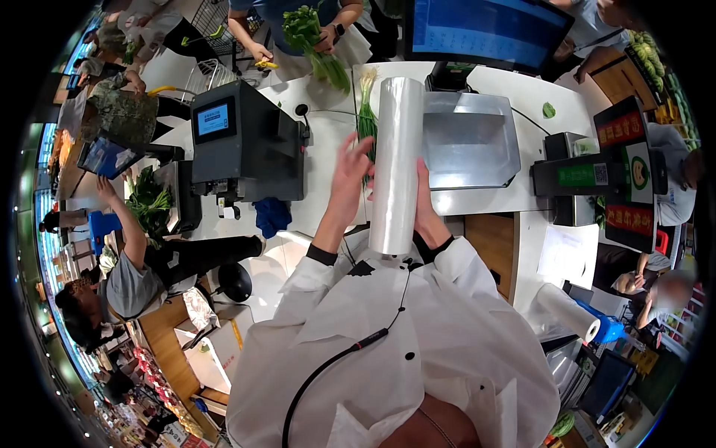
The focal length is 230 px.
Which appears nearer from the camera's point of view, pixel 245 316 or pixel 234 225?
pixel 234 225

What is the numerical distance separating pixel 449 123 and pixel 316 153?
454mm

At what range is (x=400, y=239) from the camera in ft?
1.309

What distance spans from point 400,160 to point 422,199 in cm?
8.2

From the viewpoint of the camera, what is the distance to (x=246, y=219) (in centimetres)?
81.7

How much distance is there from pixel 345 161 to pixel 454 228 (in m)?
1.379

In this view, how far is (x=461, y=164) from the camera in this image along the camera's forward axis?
0.600 meters

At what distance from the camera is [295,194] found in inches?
29.04

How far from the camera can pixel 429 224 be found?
420mm

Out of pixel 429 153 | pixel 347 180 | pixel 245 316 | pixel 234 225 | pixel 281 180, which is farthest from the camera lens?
pixel 245 316

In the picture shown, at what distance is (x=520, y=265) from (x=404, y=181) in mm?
719

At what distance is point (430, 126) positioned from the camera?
0.584 metres

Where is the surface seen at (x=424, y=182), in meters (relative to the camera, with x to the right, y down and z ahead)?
(0.109, -0.084, 0.387)

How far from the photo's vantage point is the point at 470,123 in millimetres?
568

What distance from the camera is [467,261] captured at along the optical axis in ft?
1.365

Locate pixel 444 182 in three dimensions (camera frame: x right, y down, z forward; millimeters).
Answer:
(234, -136, 615)

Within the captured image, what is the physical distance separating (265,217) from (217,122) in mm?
418

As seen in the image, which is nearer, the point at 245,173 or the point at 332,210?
the point at 332,210

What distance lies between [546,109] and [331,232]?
1028 mm

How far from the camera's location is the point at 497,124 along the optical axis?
56.0 cm

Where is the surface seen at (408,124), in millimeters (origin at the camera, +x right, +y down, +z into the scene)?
(77, -178, 349)

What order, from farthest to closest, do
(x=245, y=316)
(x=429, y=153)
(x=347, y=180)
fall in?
(x=245, y=316), (x=429, y=153), (x=347, y=180)

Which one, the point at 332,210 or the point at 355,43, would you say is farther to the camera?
the point at 355,43
